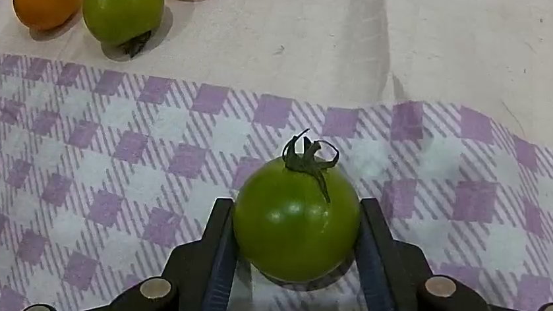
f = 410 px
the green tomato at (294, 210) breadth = 3.4 cm
